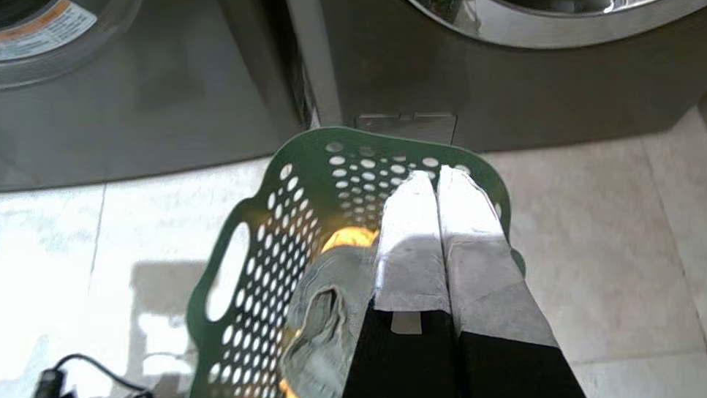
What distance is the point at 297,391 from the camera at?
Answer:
I'd estimate 66 cm.
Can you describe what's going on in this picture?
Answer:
A gripper with two pale-tipped fingers reaches over a green perforated basket holding grey and orange-yellow fabric. The basket sits on a light tiled floor in front of two dark grey front-loading machines. Bright light falls across the floor on the left, where a black cable is also visible.
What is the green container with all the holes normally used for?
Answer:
Carrying laundry
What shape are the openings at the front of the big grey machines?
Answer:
They look round, with curved rims.
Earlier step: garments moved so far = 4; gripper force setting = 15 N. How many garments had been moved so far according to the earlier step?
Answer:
The earlier step recorded 4 garments moved so far.
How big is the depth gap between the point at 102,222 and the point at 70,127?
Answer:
Close to 14 cm.
